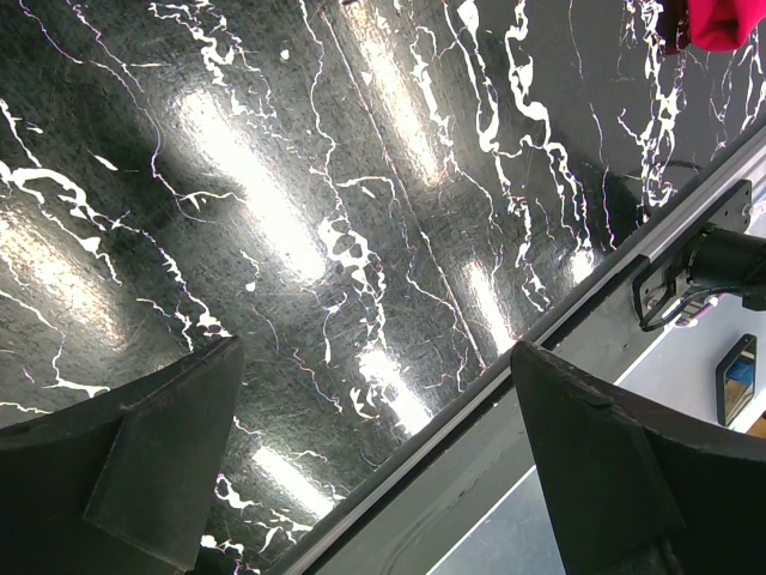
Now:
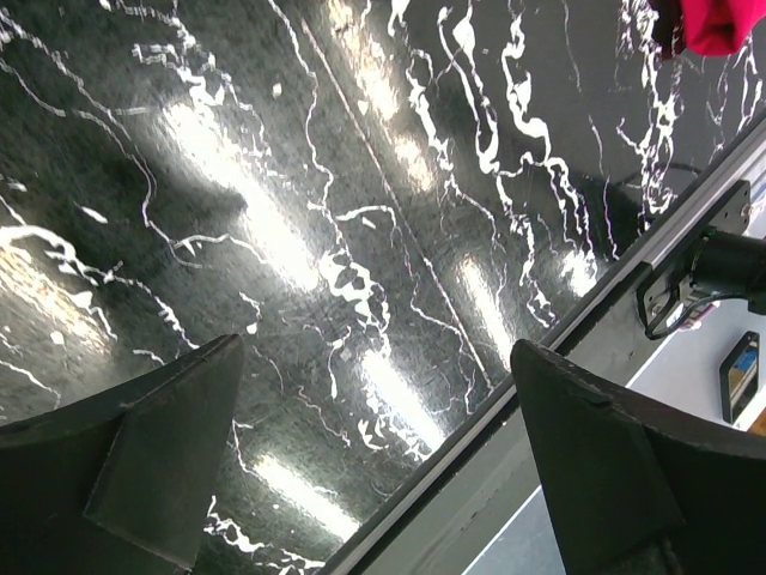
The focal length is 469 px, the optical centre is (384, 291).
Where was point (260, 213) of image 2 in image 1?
[263, 174]
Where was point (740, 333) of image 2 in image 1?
[737, 335]
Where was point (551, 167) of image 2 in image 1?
[550, 151]
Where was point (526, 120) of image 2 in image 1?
[526, 103]
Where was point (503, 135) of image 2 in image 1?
[503, 116]
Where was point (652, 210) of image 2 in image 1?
[652, 203]
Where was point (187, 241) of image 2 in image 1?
[192, 195]
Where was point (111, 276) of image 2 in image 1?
[119, 223]
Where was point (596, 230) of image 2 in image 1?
[594, 218]
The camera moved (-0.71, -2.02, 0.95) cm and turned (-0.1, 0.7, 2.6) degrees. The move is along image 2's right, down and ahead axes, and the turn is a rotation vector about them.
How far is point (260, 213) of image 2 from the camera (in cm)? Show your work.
In image 1: (263, 174)
Lens distortion: small
With the camera's turn undone = (263, 174) rotated by (0.1, -0.7, -2.6) degrees = (252, 179)
Disparity in y = 179 − 213 = -34 px
Pixels from centre = 179 − 291 = -112 px
Depth = (focal length × move down − pixels from centre × move ahead) / disparity = (469 × (-2.02) − (-112) × 0.95) / (-34) = (-947.38 − (-106.4)) / (-34) = -840.98 / (-34) = 24.7 cm
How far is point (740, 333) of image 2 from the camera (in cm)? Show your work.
In image 1: (737, 335)
Lens distortion: small
With the camera's turn undone = (737, 335) rotated by (0.1, -0.7, -2.6) degrees = (730, 318)
Disparity in y = 318 − 333 = -15 px
Pixels from centre = 318 − 291 = 27 px
Depth = (focal length × move down − pixels from centre × move ahead) / disparity = (469 × (-2.02) − 27 × 0.95) / (-15) = (-947.38 − 25.65) / (-15) = -973.03 / (-15) = 64.9 cm
